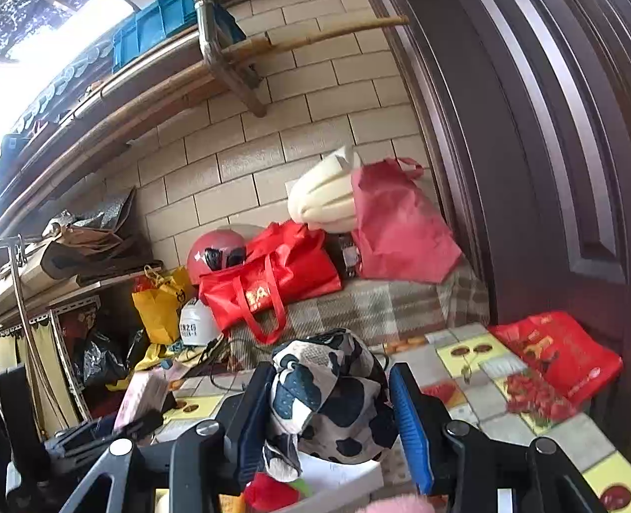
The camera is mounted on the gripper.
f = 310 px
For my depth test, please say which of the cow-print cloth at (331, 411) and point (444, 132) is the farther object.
point (444, 132)

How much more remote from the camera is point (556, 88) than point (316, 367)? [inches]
13.3in

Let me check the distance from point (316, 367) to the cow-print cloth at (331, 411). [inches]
0.6in

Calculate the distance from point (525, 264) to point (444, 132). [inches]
17.1in

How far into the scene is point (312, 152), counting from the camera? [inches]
43.5in

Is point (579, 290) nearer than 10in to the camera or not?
no

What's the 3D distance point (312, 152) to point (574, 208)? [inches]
34.8in

